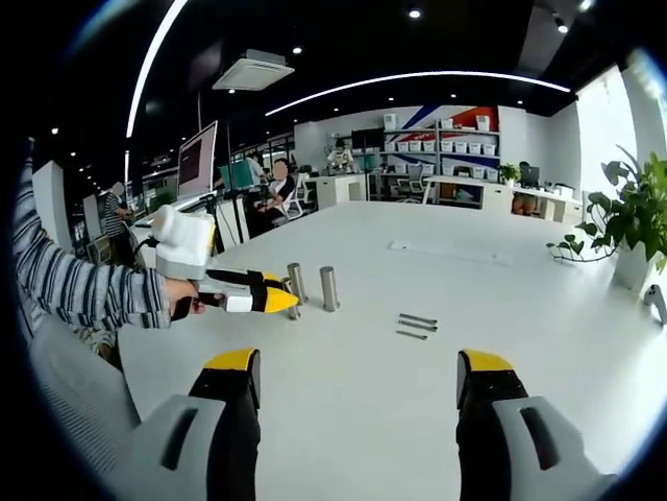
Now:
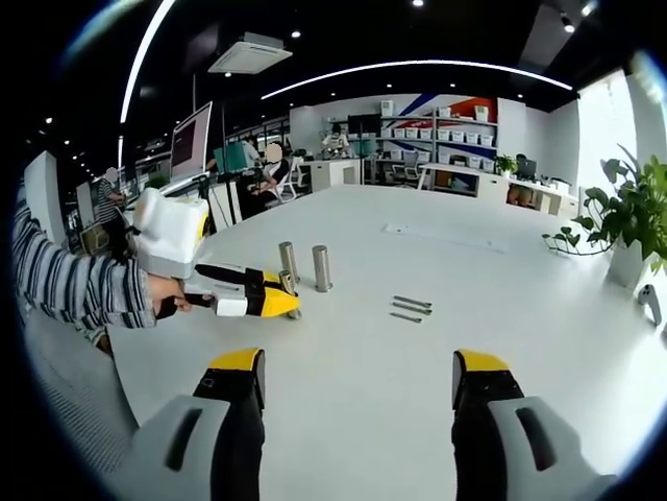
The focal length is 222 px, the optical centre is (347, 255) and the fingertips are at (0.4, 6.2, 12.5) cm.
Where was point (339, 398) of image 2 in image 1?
[344, 411]
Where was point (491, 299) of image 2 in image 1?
[496, 312]
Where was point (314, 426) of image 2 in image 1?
[318, 436]
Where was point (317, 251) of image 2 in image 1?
[324, 272]
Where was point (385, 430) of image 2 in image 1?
[388, 442]
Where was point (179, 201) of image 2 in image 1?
[191, 216]
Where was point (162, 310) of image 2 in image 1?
[176, 312]
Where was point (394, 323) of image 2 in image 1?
[399, 340]
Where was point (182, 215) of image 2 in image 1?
[197, 226]
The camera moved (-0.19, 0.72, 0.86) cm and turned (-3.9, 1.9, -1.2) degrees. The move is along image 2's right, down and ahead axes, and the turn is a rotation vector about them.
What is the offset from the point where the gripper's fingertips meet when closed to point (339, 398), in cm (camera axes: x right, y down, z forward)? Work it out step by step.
In image 1: (344, 411)
Lens distortion: too large to triangulate
Depth by eye ≈ 16.6 cm
Right of the camera ≈ -0.7 cm
Down from the camera ≈ 12.6 cm
From the fingertips = (right, down, depth) − fingertips = (-0.7, 12.6, 16.6) − (0.4, 6.2, 12.5) = (-1.1, 6.4, 4.1) cm
Between the fingers? no
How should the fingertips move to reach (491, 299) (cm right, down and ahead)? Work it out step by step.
In image 1: (496, 312)
Lens distortion: too large to triangulate
Depth by eye ≈ 27.0 cm
Right of the camera ≈ 21.1 cm
Down from the camera ≈ 6.4 cm
From the fingertips = (right, down, depth) − fingertips = (21.1, 6.4, 27.0) − (0.4, 6.2, 12.5) = (20.7, 0.2, 14.5) cm
Between the fingers? no
